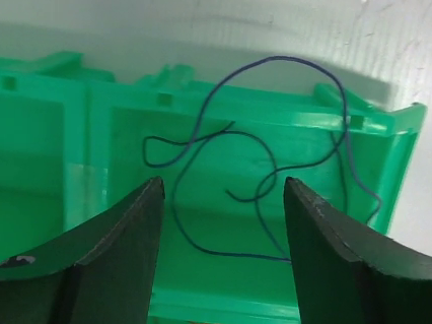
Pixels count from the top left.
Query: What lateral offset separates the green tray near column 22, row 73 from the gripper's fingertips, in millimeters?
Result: left: 91 mm
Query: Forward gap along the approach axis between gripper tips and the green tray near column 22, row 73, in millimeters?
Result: 55 mm
